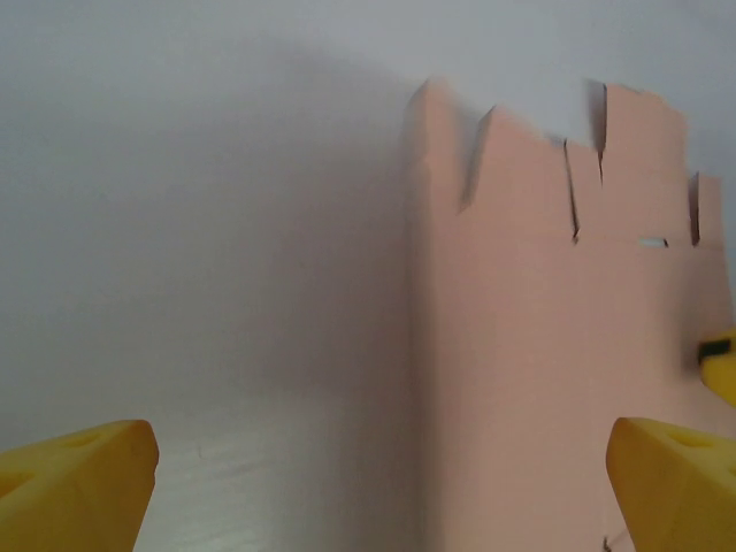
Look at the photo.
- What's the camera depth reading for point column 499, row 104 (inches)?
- roughly 8.3 in
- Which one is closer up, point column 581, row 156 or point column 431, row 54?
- point column 431, row 54
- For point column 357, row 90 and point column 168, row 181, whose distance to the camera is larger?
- point column 357, row 90
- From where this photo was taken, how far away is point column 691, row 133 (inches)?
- roughly 12.5 in
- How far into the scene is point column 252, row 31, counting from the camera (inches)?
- roughly 5.9 in
